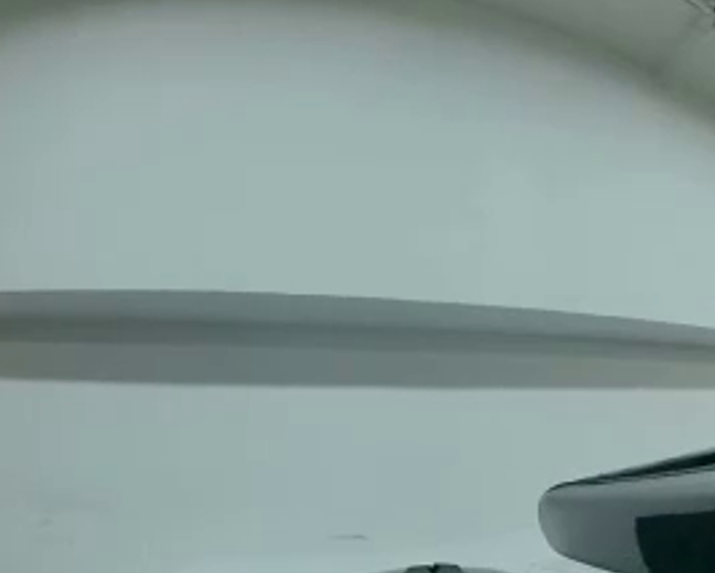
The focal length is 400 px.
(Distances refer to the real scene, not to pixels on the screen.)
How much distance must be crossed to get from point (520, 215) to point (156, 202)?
83.7cm

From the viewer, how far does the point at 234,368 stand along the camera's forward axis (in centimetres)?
82.3

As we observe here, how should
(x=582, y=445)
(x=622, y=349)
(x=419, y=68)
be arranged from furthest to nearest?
(x=419, y=68) > (x=622, y=349) > (x=582, y=445)

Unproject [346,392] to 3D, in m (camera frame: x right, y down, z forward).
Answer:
(-0.025, 0.218, 0.822)

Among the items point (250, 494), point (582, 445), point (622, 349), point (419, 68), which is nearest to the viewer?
point (250, 494)

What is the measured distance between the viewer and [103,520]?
643mm

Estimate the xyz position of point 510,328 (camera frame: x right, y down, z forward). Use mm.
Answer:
(355, 90, 898)

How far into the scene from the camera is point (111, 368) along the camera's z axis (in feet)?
2.604

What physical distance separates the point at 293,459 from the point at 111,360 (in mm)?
442

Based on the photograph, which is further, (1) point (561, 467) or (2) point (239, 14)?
(2) point (239, 14)

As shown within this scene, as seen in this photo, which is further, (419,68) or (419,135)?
(419,68)

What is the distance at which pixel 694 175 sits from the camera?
1247mm

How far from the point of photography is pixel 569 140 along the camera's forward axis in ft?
3.838

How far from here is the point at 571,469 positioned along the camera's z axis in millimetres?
773

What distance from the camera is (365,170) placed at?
971 millimetres

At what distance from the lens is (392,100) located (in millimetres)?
1122

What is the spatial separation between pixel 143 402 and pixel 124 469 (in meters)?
0.137

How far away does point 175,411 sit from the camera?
2.515ft

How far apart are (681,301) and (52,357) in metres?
1.570

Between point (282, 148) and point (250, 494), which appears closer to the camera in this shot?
point (250, 494)

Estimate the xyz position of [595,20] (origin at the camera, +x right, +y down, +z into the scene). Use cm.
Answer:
(99.4, -125.0, 152.3)

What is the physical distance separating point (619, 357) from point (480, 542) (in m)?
0.635

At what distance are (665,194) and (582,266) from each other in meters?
0.587
